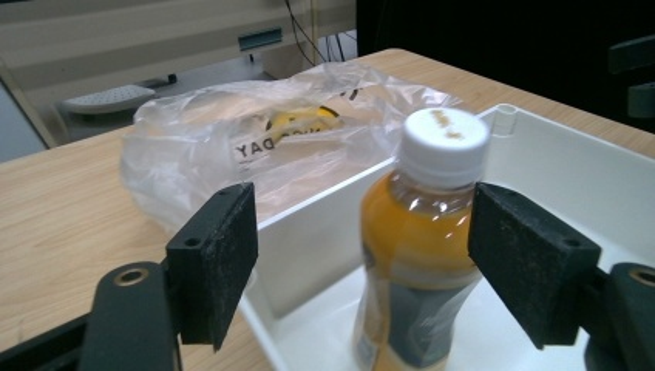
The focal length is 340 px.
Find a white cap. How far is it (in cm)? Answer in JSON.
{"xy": [444, 138], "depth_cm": 11.2}
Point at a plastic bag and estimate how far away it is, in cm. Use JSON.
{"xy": [319, 110], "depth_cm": 40.0}
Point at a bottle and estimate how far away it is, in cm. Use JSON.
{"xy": [424, 274], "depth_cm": 12.9}
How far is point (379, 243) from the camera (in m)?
0.134
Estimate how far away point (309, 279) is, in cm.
24.9
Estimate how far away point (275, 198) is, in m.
0.213
